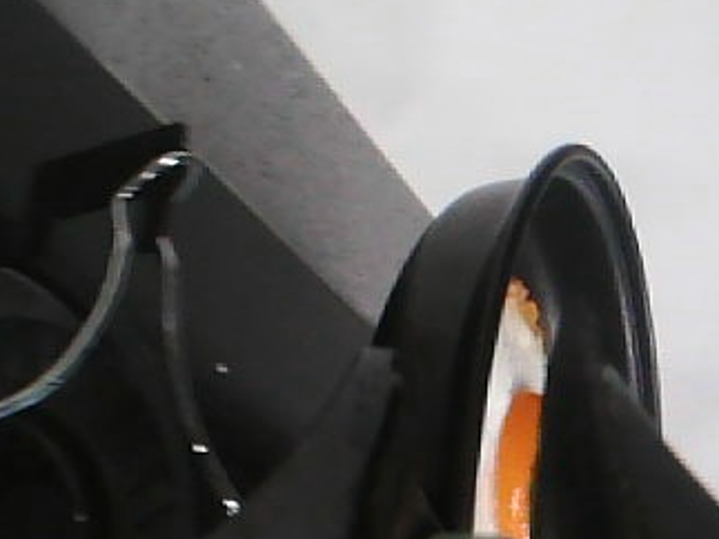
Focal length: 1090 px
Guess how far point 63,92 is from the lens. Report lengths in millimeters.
about 354 mm
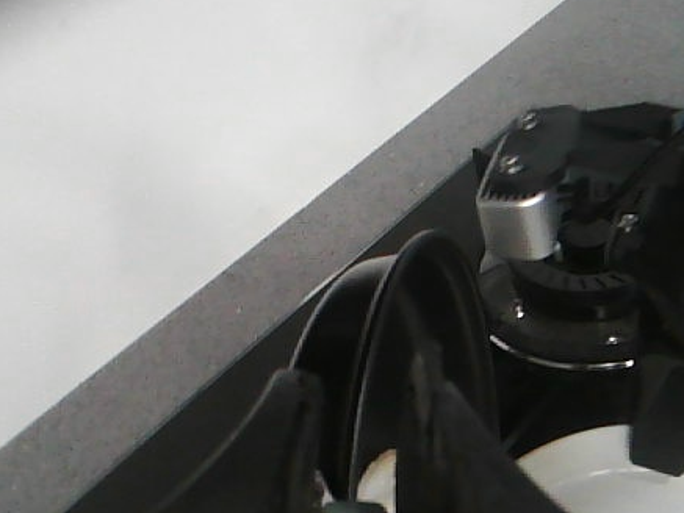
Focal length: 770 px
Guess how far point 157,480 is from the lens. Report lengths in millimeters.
about 502 mm
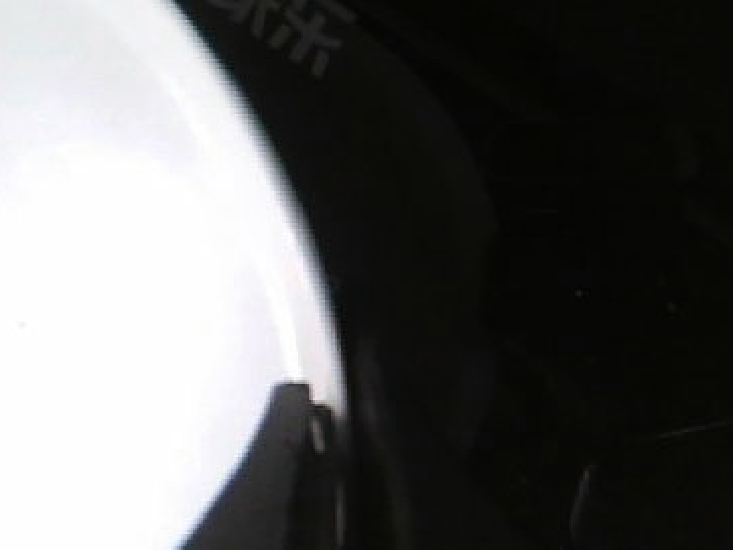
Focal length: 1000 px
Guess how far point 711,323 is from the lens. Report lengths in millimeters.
about 190 mm
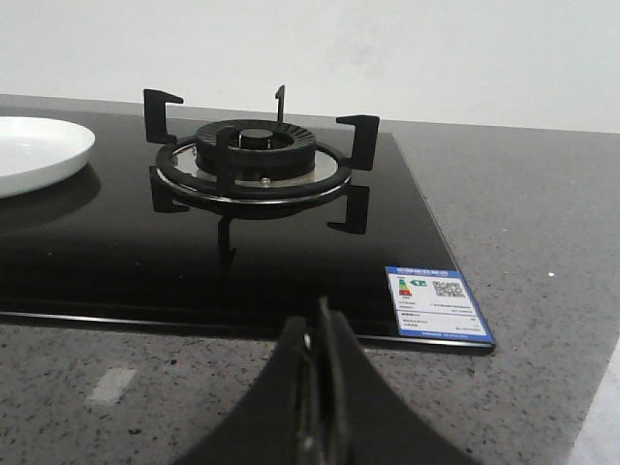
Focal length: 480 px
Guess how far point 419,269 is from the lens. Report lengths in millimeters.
about 298 mm
